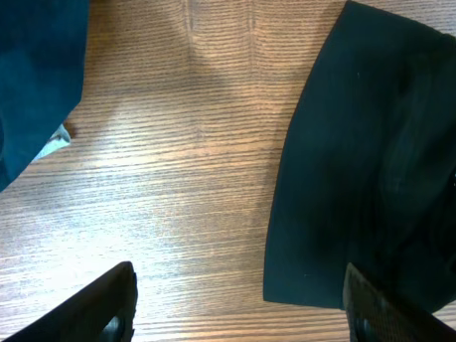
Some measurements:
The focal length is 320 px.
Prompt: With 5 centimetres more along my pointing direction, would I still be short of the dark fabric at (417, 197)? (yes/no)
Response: yes

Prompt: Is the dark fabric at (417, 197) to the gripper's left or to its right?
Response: right

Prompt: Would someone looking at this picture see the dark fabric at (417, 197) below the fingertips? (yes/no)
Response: no

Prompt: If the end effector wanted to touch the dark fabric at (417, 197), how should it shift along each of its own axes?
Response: right 11.3 centimetres, then down 3.8 centimetres, then forward 10.6 centimetres

